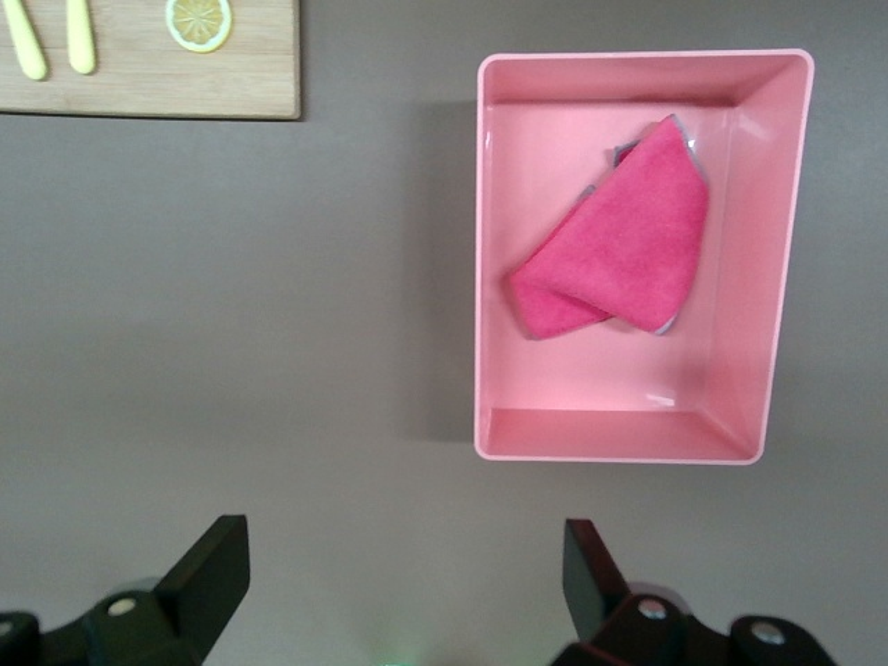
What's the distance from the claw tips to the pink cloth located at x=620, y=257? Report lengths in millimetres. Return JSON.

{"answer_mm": 388}

